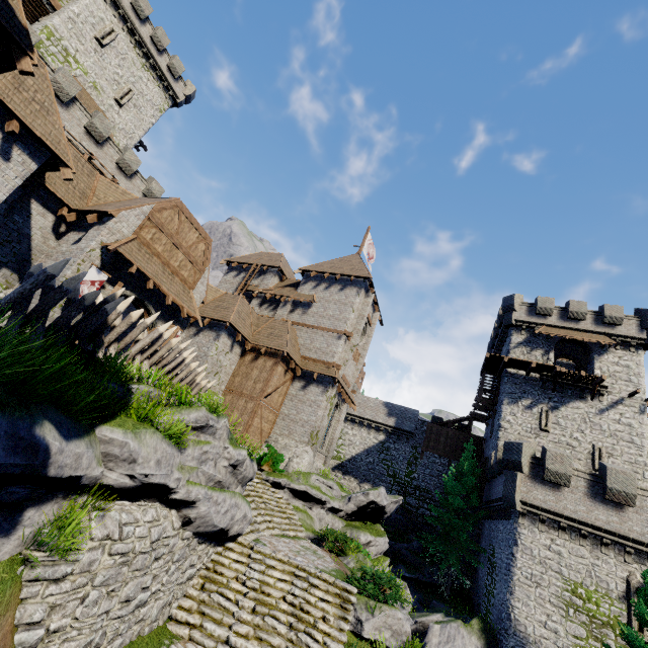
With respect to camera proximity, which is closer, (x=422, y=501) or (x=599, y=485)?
(x=599, y=485)

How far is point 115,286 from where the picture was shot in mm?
13398

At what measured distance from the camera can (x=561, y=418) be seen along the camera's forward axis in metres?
26.2

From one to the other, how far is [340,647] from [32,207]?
19.7 meters

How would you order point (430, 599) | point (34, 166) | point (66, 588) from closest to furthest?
point (66, 588) < point (34, 166) < point (430, 599)

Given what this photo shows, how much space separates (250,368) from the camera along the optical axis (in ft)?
74.2

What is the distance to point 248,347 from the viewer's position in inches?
904

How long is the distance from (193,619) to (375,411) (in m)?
30.5

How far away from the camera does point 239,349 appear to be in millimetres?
23094

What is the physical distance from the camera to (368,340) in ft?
97.6

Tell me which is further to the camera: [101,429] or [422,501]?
[422,501]

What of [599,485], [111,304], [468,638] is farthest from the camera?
[599,485]

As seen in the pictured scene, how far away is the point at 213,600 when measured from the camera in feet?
31.8

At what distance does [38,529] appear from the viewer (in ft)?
16.8

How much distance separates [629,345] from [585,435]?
9074 millimetres

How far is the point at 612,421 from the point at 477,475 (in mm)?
10998

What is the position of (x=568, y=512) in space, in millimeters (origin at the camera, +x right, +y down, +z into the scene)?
(14198, 10964, 18812)

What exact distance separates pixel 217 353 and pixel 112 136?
2557 cm

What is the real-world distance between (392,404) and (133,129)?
4051cm

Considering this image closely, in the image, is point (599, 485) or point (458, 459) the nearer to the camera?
point (599, 485)

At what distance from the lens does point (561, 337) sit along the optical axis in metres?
29.2

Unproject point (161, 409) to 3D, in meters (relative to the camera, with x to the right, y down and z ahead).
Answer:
(-4.01, 2.11, 7.99)

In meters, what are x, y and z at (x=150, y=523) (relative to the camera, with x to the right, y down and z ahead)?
(-4.05, 4.67, 7.56)
